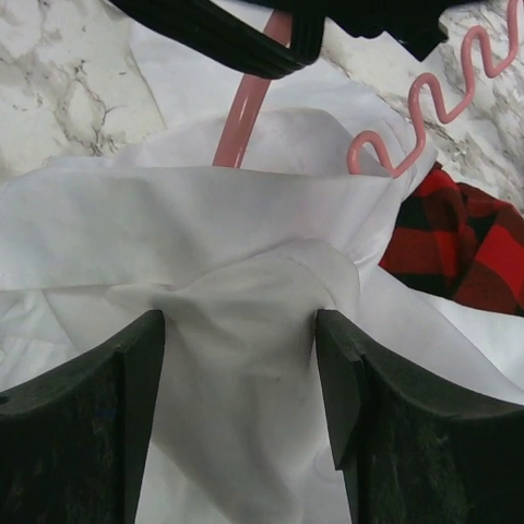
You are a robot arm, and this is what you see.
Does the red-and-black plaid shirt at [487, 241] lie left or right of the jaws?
Right
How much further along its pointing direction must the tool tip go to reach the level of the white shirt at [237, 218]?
Approx. 1.5 inches
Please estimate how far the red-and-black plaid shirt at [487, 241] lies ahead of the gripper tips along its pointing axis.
Approx. 3.5 inches
